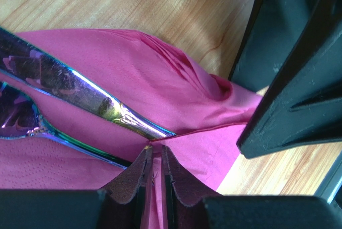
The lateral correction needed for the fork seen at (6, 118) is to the left.
